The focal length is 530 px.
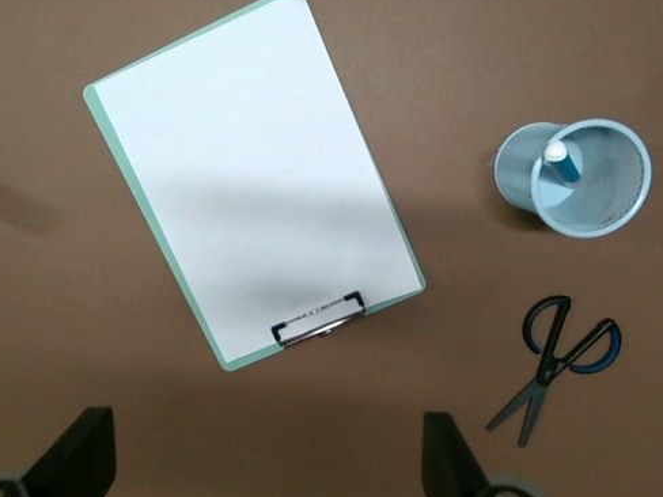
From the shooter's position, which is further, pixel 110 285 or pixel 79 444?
pixel 110 285

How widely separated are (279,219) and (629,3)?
0.366 metres

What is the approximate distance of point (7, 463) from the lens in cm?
56.0

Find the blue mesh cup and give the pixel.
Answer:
[578,178]

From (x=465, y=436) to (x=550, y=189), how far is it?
0.265 meters

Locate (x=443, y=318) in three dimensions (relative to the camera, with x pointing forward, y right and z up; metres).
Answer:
(0.527, 0.110, -0.069)

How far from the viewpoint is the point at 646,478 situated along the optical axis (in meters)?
0.567

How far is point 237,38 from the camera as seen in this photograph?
1.528ft

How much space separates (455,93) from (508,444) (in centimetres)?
36.1

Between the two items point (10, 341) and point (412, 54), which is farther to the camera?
point (10, 341)

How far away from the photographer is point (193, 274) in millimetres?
513

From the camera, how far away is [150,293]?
51.9 cm

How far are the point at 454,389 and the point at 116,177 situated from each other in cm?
39.6

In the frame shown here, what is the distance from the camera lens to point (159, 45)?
0.467 m

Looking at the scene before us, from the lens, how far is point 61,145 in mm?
486

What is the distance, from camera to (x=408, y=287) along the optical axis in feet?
1.688

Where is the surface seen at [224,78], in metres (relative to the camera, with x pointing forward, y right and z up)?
(0.473, -0.098, 0.156)

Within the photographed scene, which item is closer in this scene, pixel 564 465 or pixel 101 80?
pixel 101 80
